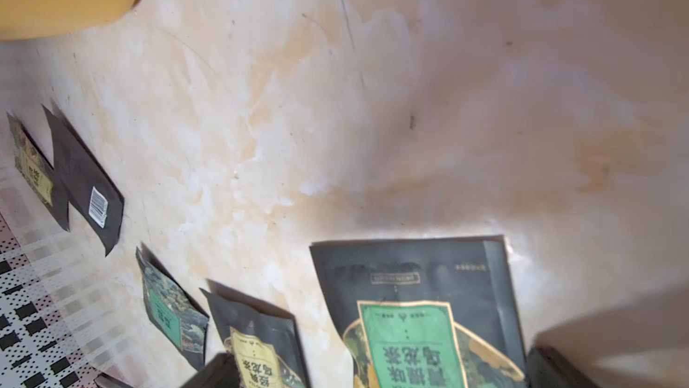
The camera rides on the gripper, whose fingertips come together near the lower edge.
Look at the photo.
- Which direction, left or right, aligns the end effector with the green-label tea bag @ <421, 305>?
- right
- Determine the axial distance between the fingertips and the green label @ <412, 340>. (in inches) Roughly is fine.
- approximately 1 in
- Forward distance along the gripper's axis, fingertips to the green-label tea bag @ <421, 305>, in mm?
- approximately 24 mm
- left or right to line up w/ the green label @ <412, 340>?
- right
